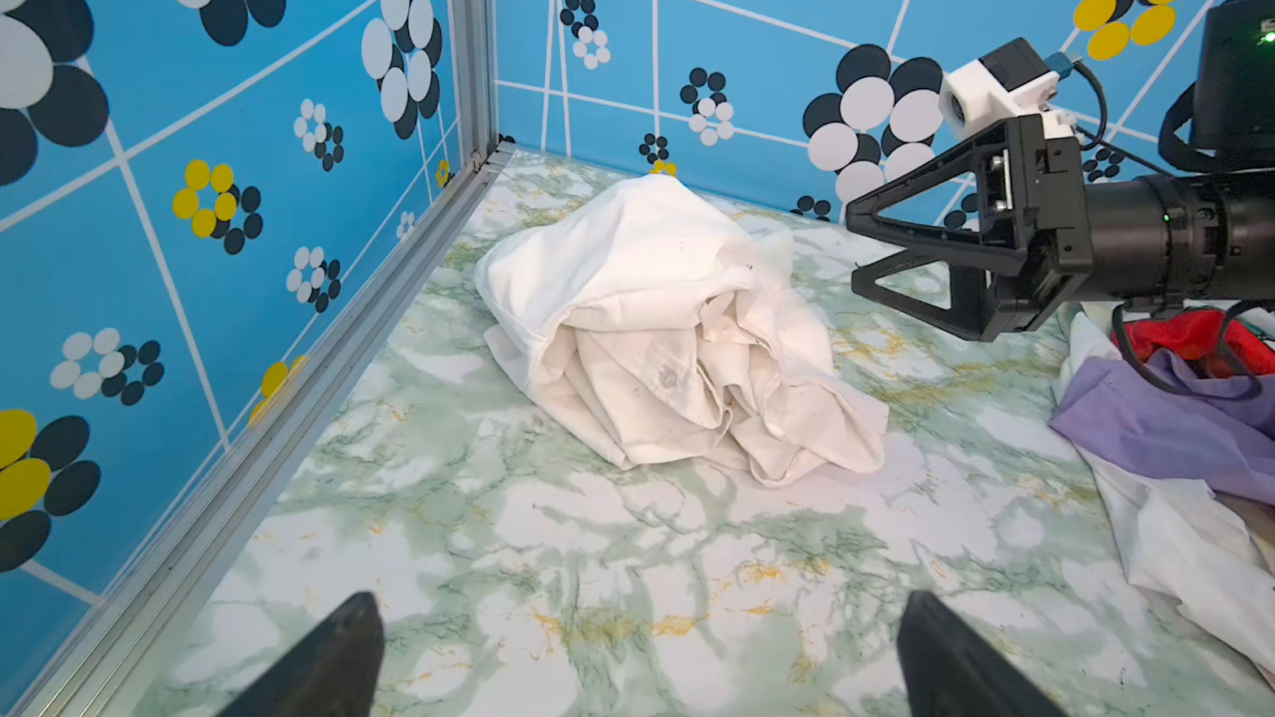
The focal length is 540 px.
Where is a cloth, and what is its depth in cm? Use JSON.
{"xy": [667, 325], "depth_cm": 36.1}
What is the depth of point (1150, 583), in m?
0.392
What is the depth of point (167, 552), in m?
0.345
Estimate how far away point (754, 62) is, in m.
0.598
